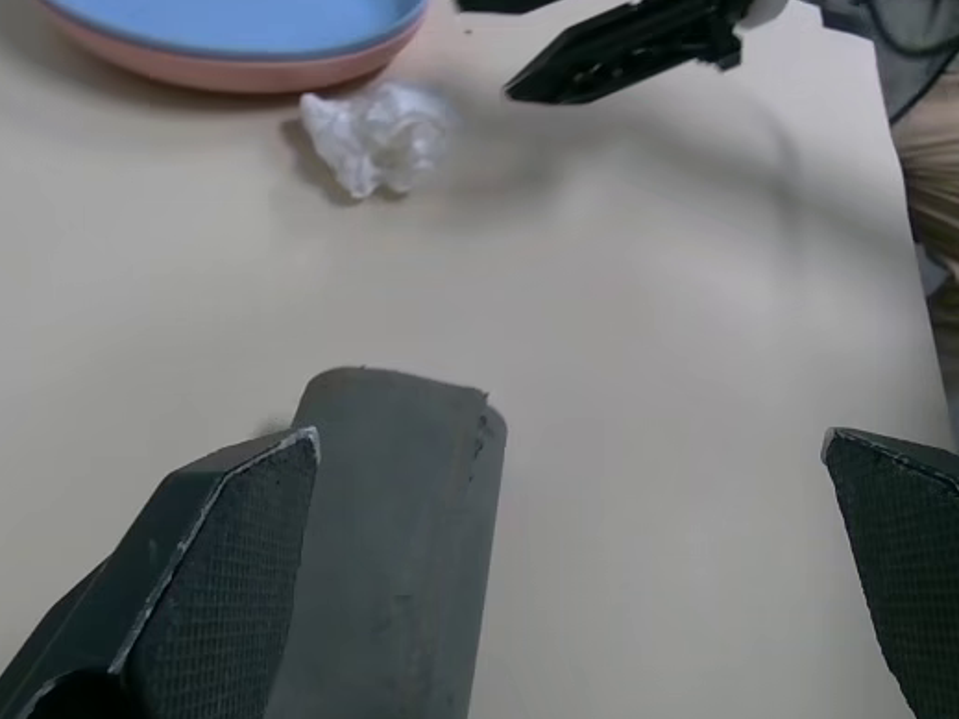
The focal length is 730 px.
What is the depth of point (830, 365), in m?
0.29
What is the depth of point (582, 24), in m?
0.25
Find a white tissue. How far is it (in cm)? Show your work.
Pixel: (383, 137)
Opposite edges: (373, 87), (389, 188)
Apparent size = sqrt((389 - 373)^2 + (188 - 87)^2) = 102 px
Physical size ≈ 4.1 cm
Distance = focal length * physical size / apparent size = 730 * 4.1 / 102 = 29.3 cm
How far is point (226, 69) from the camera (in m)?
0.30
